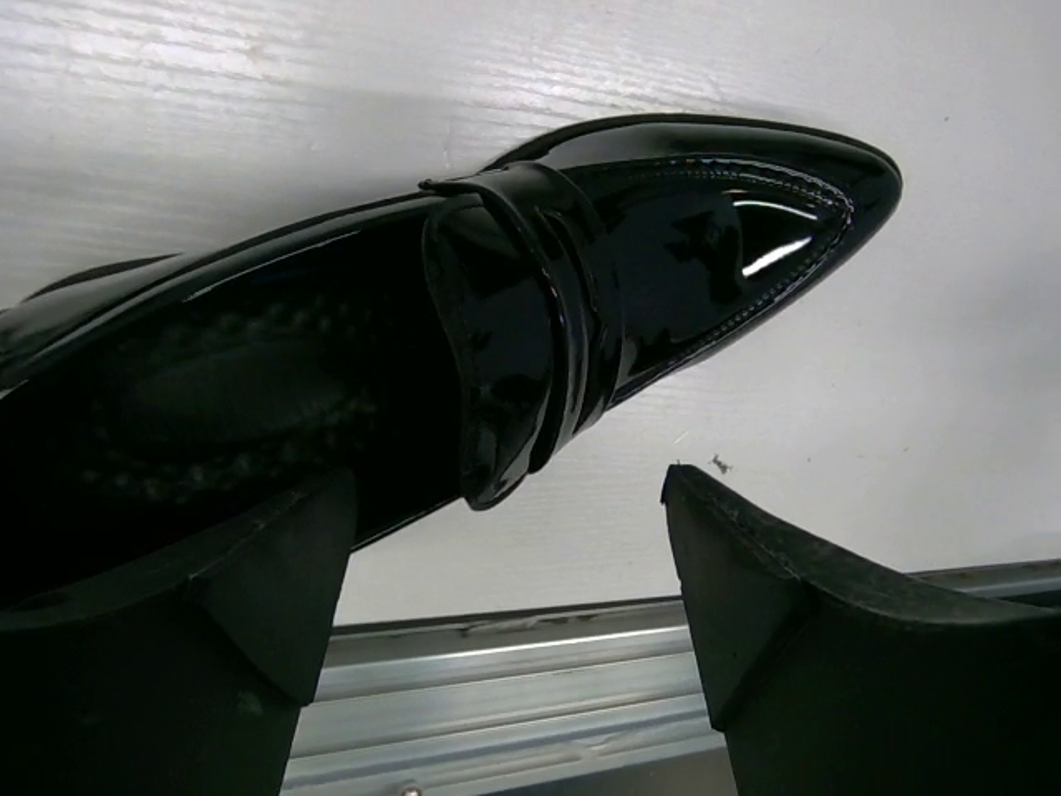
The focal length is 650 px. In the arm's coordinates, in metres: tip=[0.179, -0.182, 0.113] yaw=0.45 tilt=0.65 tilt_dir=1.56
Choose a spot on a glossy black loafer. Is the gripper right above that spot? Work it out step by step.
Glossy black loafer: pixel (639, 219)
Going straight down, the gripper lands at: (498, 462)
Error right in the picture ≈ 0.053 m
Error up in the picture ≈ 0.054 m
Picture right, in the arm's axes = (cos(yaw), sin(yaw)) = (cos(0.45), sin(0.45)) = (0.900, 0.435)
Picture up, in the arm's axes = (-sin(yaw), cos(yaw)) = (-0.435, 0.900)
Move = error right * picture right + error up * picture up = 0.053 * (0.900, 0.435) + 0.054 * (-0.435, 0.900) = (0.024, 0.072) m
Goal = tip + move = (0.179, -0.182) + (0.024, 0.072) = (0.203, -0.110) m
Distance to move = sqrt(0.024^2 + 0.072^2) = 0.076 m
Lined up (within 0.02 m)? 0.076 >= 0.02, so no
